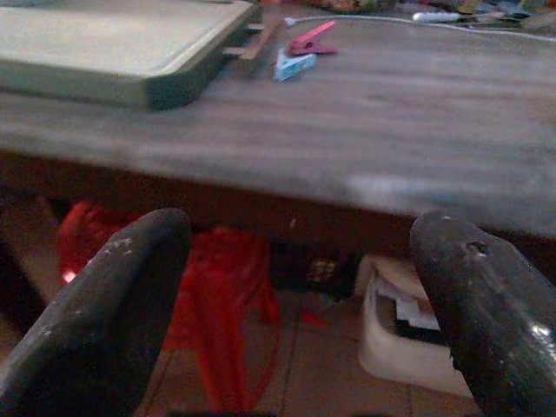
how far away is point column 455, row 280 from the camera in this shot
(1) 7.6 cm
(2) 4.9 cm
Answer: 1
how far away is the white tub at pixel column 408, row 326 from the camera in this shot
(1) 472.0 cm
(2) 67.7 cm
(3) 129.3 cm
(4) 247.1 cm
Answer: 2
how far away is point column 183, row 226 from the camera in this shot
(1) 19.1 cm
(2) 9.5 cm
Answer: 2
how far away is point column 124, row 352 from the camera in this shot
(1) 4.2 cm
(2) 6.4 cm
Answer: 2
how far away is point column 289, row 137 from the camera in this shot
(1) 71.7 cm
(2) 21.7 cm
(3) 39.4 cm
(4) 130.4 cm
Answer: 2
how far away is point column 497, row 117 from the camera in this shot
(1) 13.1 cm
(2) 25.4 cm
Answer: 2
